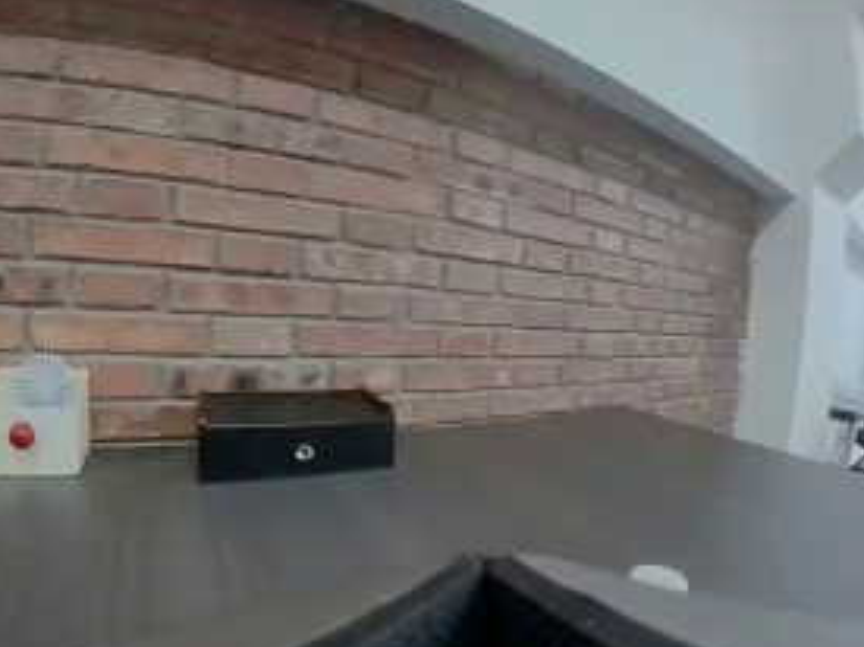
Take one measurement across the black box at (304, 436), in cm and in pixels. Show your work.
Actual span ≈ 24.2 cm
Edge pixels: (199, 436), (394, 436)
Span in the image = 394 - 199 = 195 px
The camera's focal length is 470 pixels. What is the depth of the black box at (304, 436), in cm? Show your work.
Distance = focal length · actual span / span in the image = 470 · 24.2 / 195 = 58.3 cm
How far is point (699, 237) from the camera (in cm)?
129.1
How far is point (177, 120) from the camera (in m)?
0.55
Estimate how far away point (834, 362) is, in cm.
158.4
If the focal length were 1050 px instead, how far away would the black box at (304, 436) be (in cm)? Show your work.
Distance = focal length · actual span / span in the image = 1050 · 24.2 / 195 = 130.3 cm
